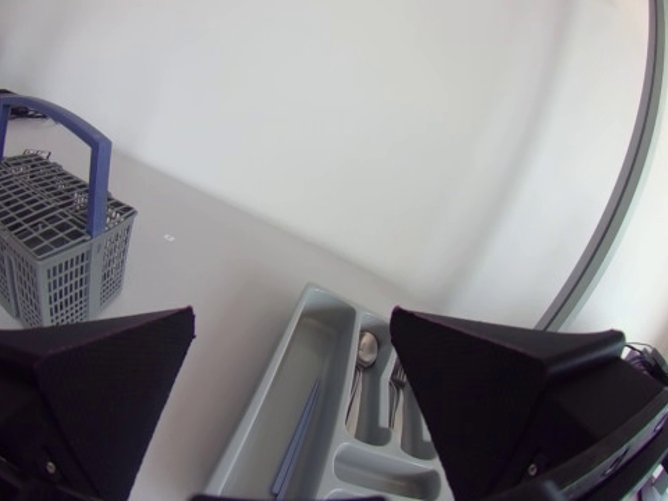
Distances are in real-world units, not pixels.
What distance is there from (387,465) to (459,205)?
616 millimetres

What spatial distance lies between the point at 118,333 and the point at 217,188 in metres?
0.752

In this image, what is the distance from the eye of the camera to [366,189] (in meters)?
0.731

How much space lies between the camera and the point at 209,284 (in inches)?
17.64

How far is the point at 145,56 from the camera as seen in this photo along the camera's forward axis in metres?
0.622

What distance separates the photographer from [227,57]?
0.628 meters

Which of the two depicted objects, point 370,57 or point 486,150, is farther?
point 486,150

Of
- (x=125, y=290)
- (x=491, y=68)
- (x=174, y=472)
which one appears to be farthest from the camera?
(x=491, y=68)

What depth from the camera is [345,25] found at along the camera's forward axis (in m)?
0.590

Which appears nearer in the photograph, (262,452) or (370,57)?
(262,452)

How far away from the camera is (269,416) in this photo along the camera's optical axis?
0.299m

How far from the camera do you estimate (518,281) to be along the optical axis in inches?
31.02

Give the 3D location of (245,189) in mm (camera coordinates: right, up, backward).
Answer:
(-217, 149, -749)

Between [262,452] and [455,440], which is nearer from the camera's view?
[455,440]

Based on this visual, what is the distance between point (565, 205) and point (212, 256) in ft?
2.902

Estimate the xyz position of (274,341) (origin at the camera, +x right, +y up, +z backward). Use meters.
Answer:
(-0.078, -0.124, -0.412)

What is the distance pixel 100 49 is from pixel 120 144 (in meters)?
0.326

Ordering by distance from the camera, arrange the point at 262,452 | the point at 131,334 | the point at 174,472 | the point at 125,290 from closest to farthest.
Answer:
the point at 131,334 < the point at 174,472 < the point at 262,452 < the point at 125,290

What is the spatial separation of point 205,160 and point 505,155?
29.60 inches

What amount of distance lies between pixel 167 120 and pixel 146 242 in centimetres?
42.4

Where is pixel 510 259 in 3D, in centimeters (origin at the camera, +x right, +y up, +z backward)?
(48.0, -2.9, -76.7)

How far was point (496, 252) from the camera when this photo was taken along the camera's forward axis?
0.763 metres

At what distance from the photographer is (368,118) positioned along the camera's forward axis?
2.202 feet
